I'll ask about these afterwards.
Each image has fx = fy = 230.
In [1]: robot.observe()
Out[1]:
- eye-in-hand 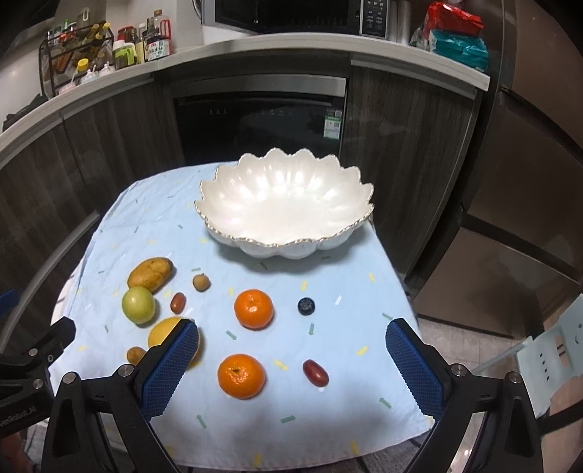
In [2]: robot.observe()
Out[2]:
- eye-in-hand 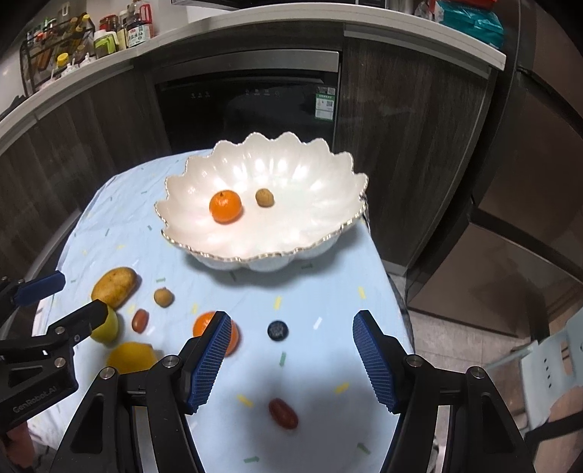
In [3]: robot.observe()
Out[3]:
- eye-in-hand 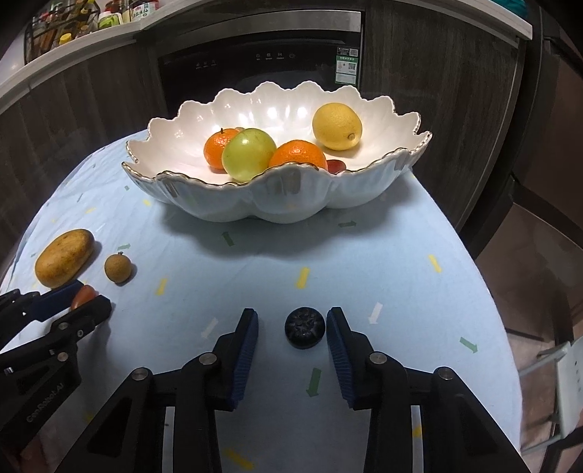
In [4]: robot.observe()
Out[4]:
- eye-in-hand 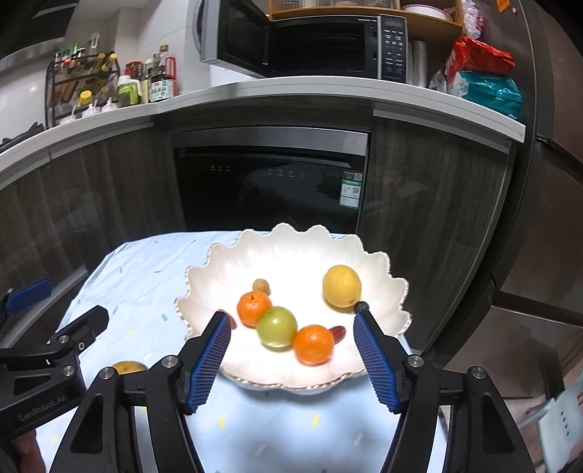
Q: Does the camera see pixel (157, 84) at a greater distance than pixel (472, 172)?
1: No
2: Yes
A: 2
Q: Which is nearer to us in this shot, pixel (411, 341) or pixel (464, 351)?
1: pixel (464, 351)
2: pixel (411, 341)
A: 1
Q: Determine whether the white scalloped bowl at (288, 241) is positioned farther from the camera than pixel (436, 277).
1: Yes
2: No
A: 2
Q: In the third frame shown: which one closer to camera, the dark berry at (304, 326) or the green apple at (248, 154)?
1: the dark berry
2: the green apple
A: 1
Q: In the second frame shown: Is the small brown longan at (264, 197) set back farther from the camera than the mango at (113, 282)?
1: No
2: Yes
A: 2
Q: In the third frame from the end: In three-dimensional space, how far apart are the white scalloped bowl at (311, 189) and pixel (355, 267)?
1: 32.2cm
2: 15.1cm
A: 2
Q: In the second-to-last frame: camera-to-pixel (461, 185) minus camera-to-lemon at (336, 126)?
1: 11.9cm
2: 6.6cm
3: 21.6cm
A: 3
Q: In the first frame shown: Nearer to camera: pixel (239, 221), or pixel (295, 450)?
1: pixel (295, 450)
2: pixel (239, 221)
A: 1
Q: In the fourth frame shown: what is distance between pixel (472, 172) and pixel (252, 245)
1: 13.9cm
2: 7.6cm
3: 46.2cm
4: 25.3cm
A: 3
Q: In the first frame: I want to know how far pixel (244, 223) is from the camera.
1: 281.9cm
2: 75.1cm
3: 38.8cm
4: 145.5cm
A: 3
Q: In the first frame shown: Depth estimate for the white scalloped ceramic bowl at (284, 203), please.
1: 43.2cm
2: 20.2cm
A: 1
